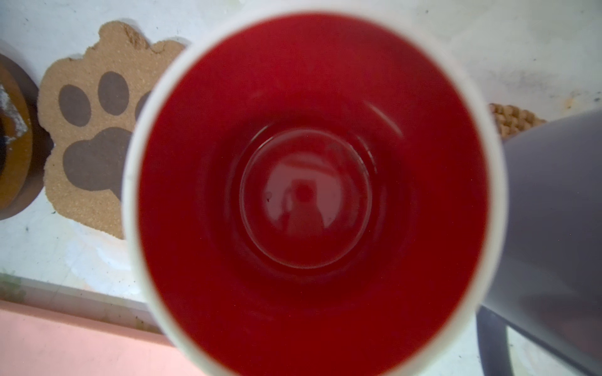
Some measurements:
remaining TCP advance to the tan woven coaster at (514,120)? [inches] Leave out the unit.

2.7

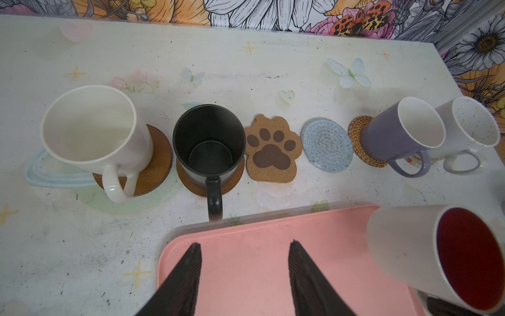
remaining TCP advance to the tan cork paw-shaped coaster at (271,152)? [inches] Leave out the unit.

8.6

